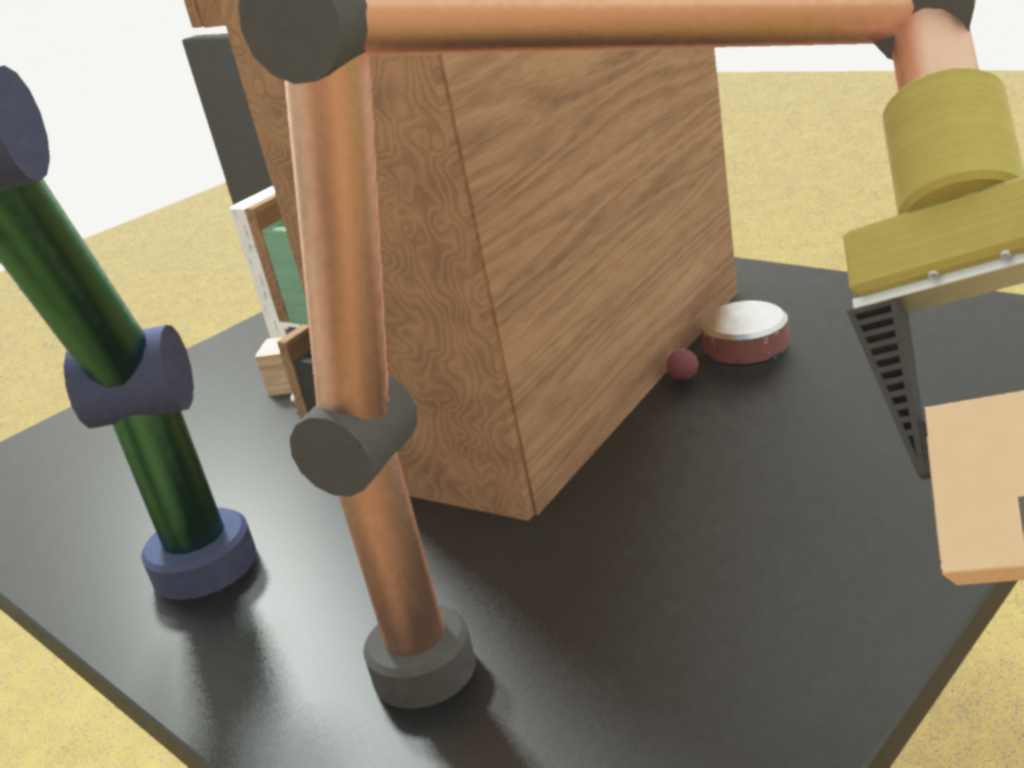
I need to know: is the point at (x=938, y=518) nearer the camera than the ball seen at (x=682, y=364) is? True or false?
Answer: true
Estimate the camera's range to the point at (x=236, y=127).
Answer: 2.50 m
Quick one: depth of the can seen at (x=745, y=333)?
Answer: 1.02 m
